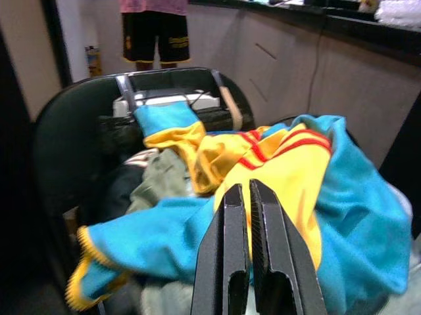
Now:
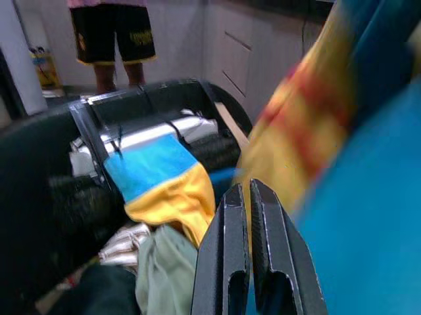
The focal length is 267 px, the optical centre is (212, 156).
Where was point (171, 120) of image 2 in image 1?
[185, 93]
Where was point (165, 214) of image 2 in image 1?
[169, 144]
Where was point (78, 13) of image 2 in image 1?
[128, 17]
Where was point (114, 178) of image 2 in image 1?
[140, 120]
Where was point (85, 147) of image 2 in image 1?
[124, 100]
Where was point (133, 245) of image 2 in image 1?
[146, 156]
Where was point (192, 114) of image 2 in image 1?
[201, 92]
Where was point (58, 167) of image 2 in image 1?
[104, 111]
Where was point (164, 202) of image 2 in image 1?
[170, 141]
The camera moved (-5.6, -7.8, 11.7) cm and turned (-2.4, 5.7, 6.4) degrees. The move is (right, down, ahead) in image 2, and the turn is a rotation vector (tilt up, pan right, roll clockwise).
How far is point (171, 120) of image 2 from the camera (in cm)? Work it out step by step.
Match in image 1: (185, 93)
Lens distortion: small
Without the rotation = (185, 93) rotated by (2.4, -5.7, -6.4) degrees = (150, 85)
Disparity in y = 85 - 120 = -35 px
Pixels from centre = 85 - 156 = -71 px
Depth = (focal length * move down - pixels from centre * move ahead) / disparity = (267 * (-7.8) - (-71) * 11.7) / (-35) = (-2082.6 - (-830.7)) / (-35) = -1251.9 / (-35) = 35.8 cm
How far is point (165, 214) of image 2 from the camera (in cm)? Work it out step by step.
Match in image 1: (169, 144)
Lens distortion: small
Without the rotation = (169, 144) rotated by (2.4, -5.7, -6.4) degrees = (139, 139)
Disparity in y = 139 - 214 = -75 px
Pixels from centre = 139 - 156 = -17 px
Depth = (focal length * move down - pixels from centre * move ahead) / disparity = (267 * (-7.8) - (-17) * 11.7) / (-75) = (-2082.6 - (-198.9)) / (-75) = -1883.7 / (-75) = 25.1 cm
